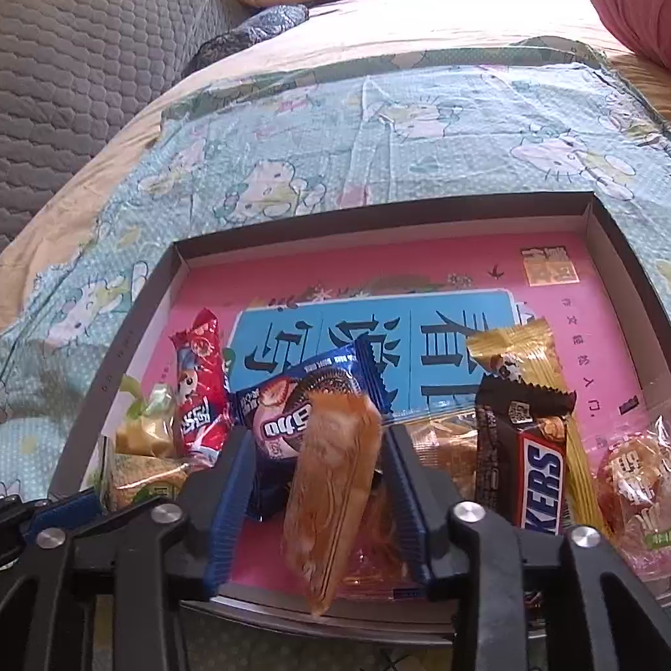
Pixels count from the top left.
Question: Of the two, the orange cat-print packet located at (331, 483) and the gold packet located at (514, 350), which one is farther back?
A: the orange cat-print packet
B: the gold packet
Answer: B: the gold packet

Question: Give your best guess for how wide the red packet located at (199, 391) is.
A: 0.025 m
B: 0.046 m
C: 0.085 m
D: 0.014 m
Answer: A: 0.025 m

Question: What's the length of the vector from the red packet located at (199, 391) to the orange cat-print packet located at (331, 483)?
A: 0.090 m
B: 0.147 m
C: 0.243 m
Answer: A: 0.090 m

